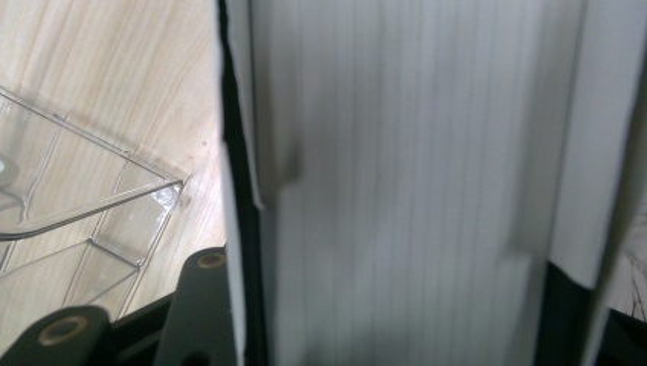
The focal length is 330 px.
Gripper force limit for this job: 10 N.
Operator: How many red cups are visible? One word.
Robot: Zero
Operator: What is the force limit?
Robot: The gripper force limit is 10 N.
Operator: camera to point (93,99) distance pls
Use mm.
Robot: 241
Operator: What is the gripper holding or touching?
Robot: A pale, box-like object with faint lines sits between the black gripper parts, though firm contact isn't clear.
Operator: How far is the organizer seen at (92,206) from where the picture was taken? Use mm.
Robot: 254
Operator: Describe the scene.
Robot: A large pale, box-like object with faint lengthwise lines and dark edges fills much of the close-up view. Transparent plastic with compartments sits on a light wood-grain surface at the left. Black gripper parts show along the bottom.
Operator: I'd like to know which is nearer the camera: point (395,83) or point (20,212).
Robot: point (395,83)
